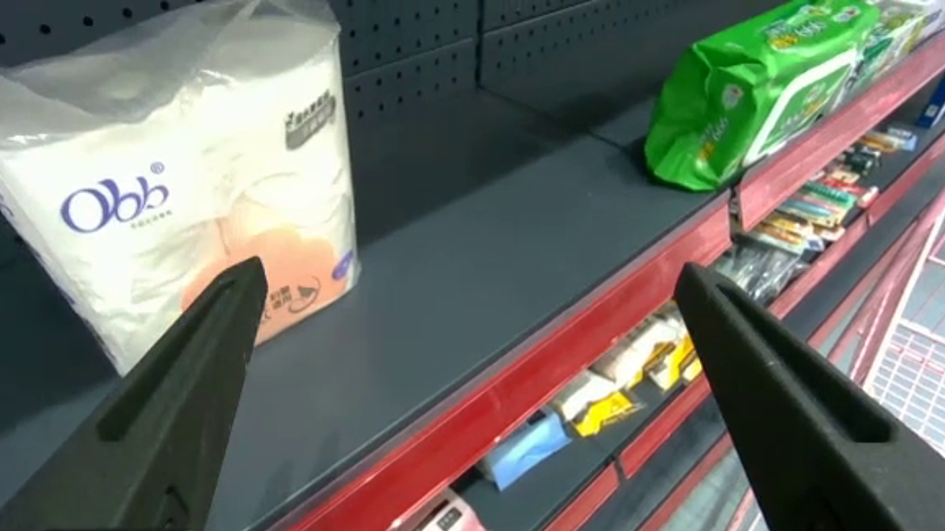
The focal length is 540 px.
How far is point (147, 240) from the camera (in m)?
0.244
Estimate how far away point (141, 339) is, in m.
0.280
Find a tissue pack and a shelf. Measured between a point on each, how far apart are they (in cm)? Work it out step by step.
Tissue pack: at (157, 180), depth ≈ 23.1 cm
Shelf: at (468, 280), depth ≈ 36.8 cm
Offset across the image ≈ 14.8 cm
Depth offset = 36.8 - 23.1 = 13.7 cm
Straight-line distance = sqrt(offset across the image^2 + depth offset^2) = sqrt(14.8^2 + 13.7^2) = 20.2 cm
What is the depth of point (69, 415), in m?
0.302
